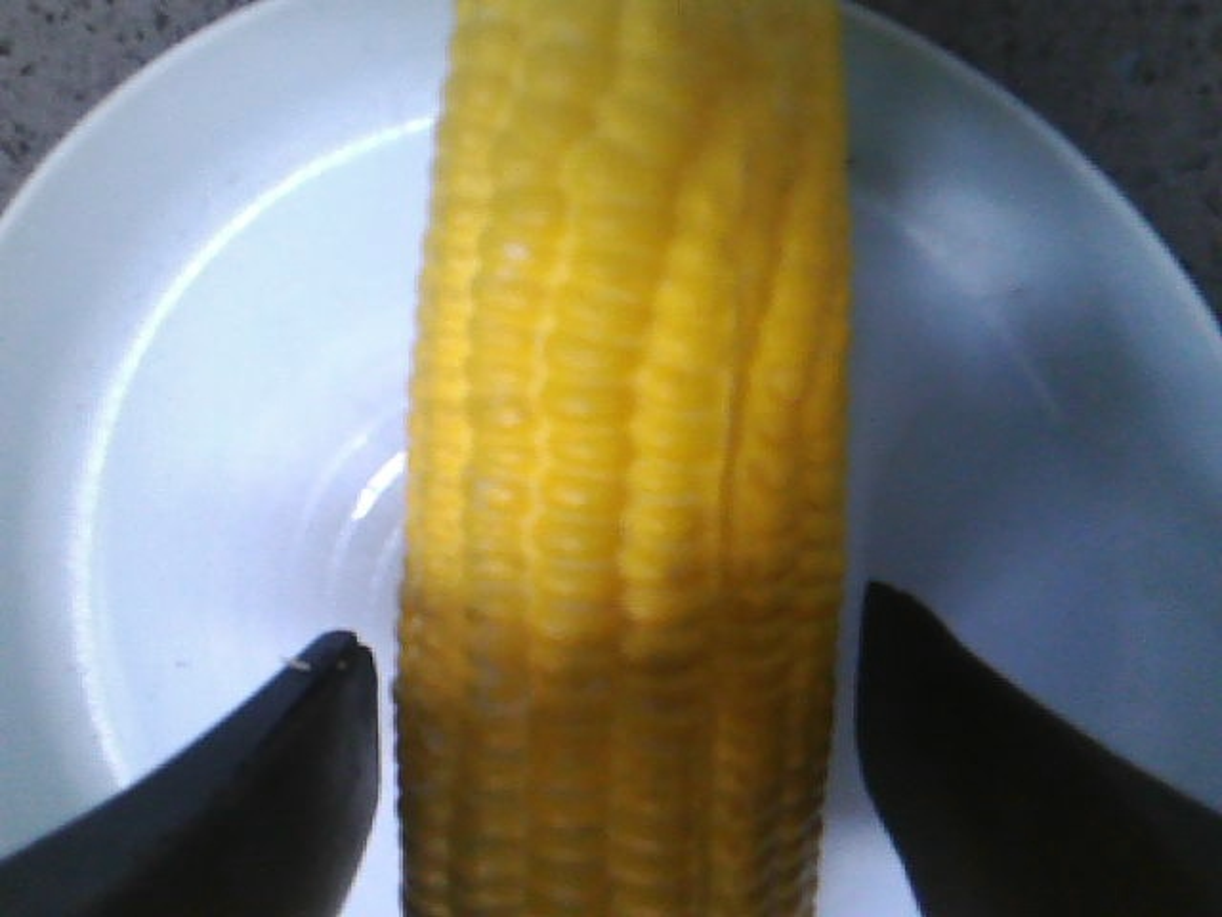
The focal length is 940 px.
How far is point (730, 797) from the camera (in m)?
0.09
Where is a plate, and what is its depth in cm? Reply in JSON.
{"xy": [210, 249], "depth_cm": 13.1}
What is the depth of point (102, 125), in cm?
11.7
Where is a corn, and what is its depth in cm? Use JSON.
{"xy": [625, 428], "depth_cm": 8.2}
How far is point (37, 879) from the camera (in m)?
0.07
